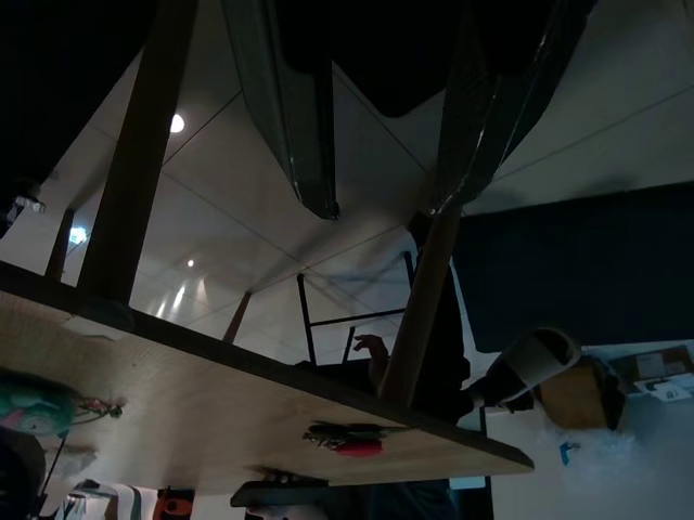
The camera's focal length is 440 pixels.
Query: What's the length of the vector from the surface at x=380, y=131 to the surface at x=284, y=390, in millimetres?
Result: That's roughly 798 millimetres.
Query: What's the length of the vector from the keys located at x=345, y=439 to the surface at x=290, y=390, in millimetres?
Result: That's roughly 188 millimetres.
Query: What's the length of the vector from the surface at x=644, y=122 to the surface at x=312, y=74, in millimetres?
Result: That's roughly 1122 millimetres.
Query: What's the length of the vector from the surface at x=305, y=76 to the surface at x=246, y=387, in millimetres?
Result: That's roughly 370 millimetres.
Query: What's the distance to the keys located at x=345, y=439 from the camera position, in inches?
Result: I'd estimate 21.6 inches.
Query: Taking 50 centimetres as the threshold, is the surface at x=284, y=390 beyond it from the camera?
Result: Nope.
